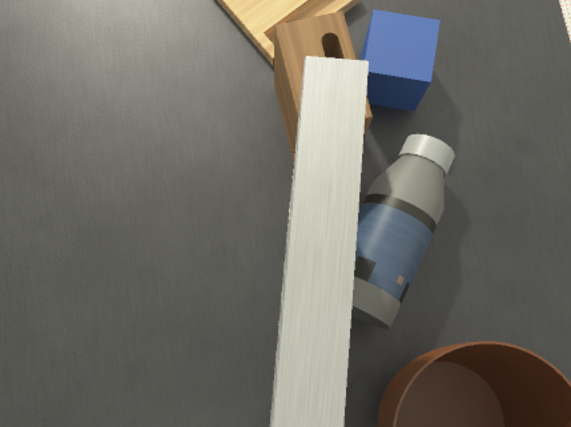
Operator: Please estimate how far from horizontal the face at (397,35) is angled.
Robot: about 0°
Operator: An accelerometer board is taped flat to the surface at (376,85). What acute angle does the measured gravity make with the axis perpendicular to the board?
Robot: about 90°
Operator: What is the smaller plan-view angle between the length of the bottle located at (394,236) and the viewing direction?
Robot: about 21°
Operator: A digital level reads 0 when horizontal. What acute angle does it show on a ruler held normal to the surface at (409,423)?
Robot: about 90°
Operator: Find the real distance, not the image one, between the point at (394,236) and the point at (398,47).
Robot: about 114 mm
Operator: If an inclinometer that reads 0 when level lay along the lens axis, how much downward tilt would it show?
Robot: about 76°
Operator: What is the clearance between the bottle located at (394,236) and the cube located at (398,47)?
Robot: about 28 mm
